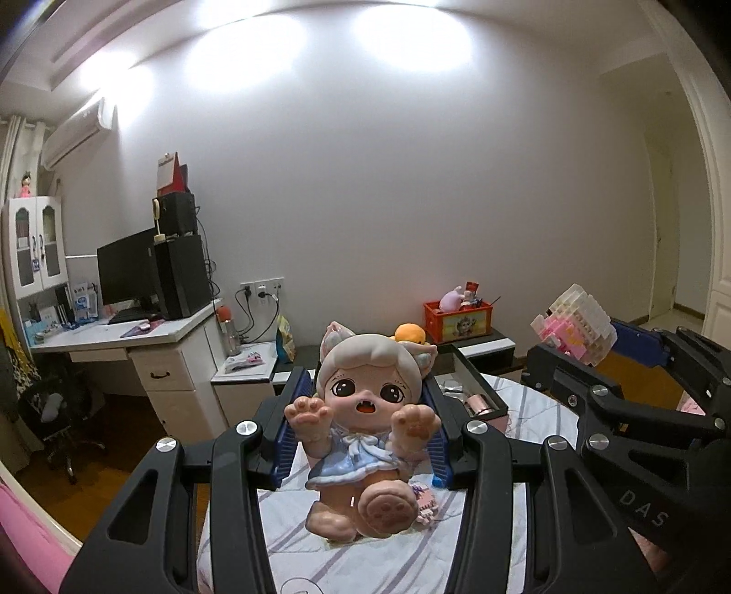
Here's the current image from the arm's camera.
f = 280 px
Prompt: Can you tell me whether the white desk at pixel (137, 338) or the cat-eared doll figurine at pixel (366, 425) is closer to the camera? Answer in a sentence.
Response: Out of the white desk at pixel (137, 338) and the cat-eared doll figurine at pixel (366, 425), closest to the camera is the cat-eared doll figurine.

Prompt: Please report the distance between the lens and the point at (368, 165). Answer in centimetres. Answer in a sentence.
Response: The point at (368, 165) has a depth from the camera of 132.0 cm.

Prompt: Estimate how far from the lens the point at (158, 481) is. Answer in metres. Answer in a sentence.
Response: From the lens, the point at (158, 481) is about 0.048 m away.

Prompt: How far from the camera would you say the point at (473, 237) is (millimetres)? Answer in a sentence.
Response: The point at (473, 237) is at a depth of 1456 mm.

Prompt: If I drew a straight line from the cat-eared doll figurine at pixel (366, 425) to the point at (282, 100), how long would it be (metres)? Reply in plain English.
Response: Straight-line distance, the cat-eared doll figurine at pixel (366, 425) to the point at (282, 100): 1.614 m.

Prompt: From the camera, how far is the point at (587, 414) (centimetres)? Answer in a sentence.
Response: Seen from the camera, the point at (587, 414) lies at a depth of 6.6 cm.

